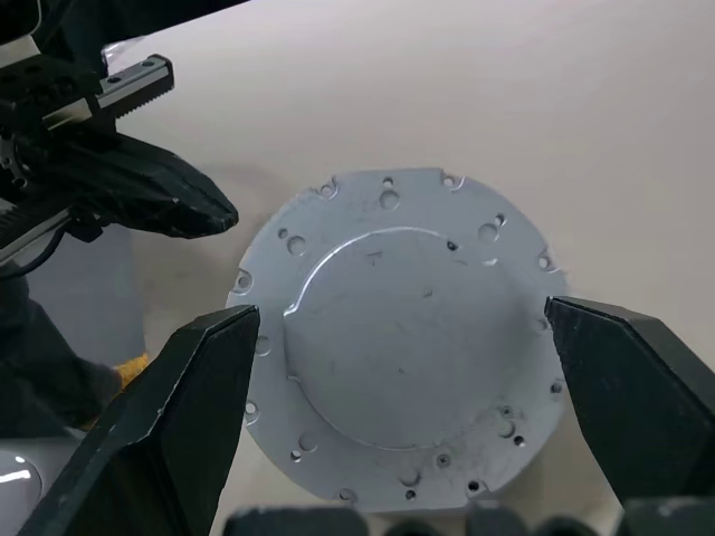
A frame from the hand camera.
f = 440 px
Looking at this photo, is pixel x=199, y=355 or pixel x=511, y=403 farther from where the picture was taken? pixel x=511, y=403
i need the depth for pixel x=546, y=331 10 cm
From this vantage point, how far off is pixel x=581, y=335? 9 cm
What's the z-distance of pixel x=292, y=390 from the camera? 10 cm
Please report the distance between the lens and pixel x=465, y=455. 10 cm
